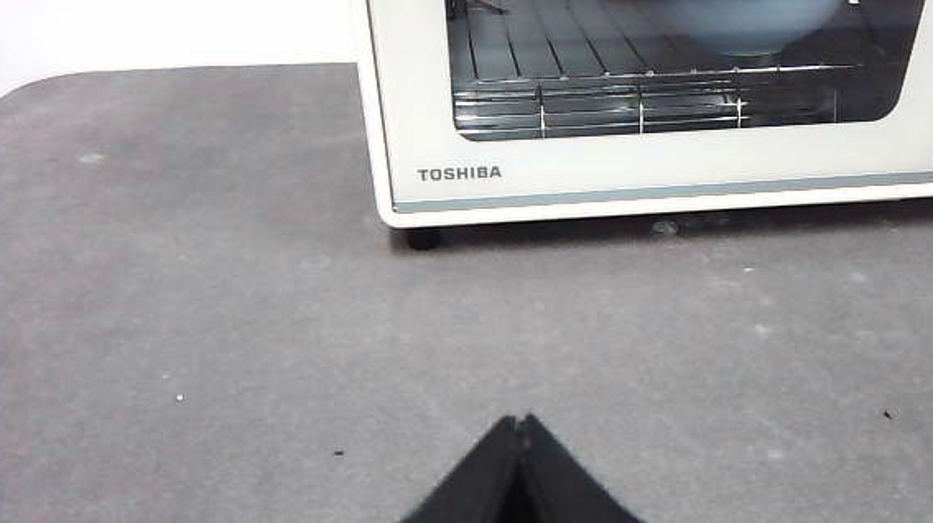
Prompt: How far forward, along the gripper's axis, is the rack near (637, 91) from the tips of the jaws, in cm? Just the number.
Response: 25.6

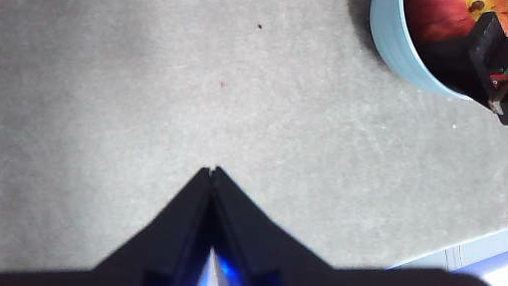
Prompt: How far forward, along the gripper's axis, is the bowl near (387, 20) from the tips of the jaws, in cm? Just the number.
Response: 18.1

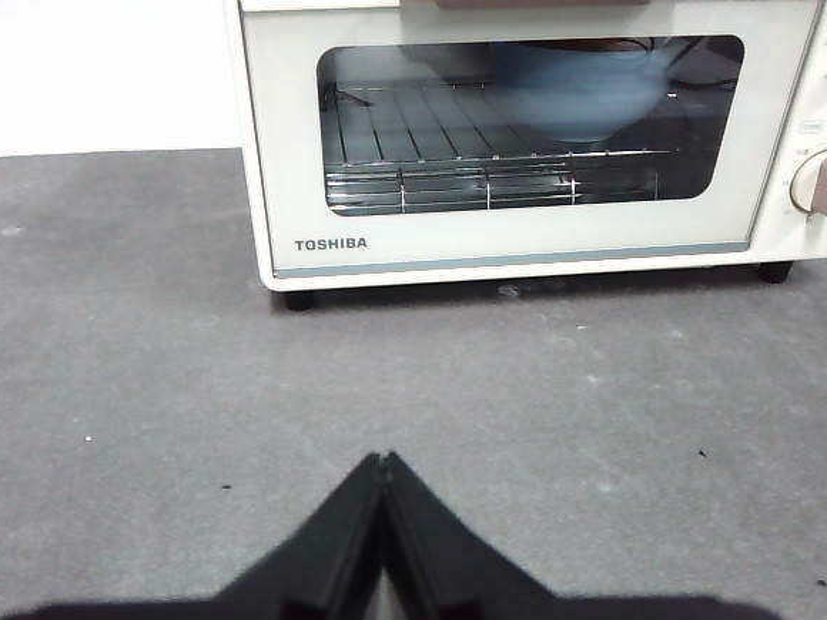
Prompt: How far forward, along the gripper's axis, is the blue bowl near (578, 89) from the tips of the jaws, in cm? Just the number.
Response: 24.8

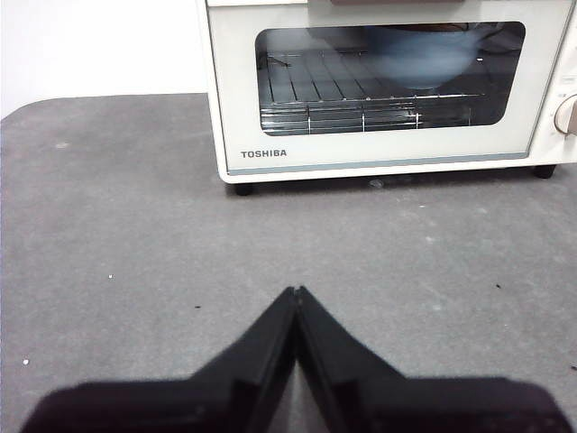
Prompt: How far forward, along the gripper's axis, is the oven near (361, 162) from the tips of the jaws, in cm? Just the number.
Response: 26.9

